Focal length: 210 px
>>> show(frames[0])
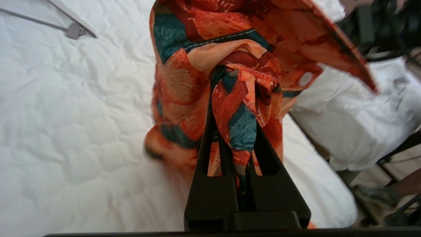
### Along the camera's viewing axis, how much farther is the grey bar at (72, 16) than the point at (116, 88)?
approx. 11.9 cm

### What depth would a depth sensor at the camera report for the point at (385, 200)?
approx. 135.9 cm

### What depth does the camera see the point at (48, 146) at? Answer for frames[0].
approx. 42.1 cm

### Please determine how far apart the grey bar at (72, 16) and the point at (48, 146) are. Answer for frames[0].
approx. 47.4 cm

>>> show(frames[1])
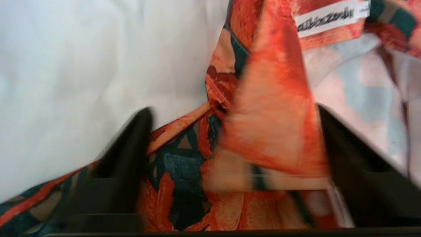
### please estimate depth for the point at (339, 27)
approx. 15.6 cm

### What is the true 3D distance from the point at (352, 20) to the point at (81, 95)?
approx. 18.9 cm

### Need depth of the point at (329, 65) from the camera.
approx. 16.6 cm

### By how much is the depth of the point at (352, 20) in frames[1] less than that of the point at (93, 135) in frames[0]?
30.8 cm

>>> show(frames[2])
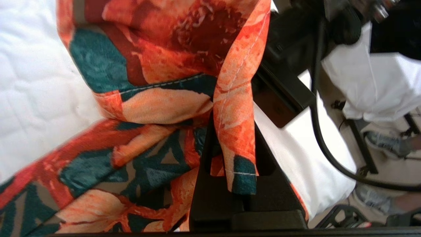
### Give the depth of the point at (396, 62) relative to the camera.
approx. 76.8 cm

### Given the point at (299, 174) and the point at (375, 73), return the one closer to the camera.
the point at (299, 174)

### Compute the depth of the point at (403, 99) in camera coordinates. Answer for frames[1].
approx. 18.3 cm

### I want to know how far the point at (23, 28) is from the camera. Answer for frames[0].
approx. 59.7 cm

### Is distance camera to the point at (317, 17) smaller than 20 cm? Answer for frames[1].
yes

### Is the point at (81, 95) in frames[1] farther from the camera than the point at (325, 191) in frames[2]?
no

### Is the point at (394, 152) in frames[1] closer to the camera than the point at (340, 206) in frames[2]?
yes

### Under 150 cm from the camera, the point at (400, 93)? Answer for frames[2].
yes

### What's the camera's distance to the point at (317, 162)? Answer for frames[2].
approx. 48.8 cm

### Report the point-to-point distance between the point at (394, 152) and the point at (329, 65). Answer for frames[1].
approx. 8.7 cm

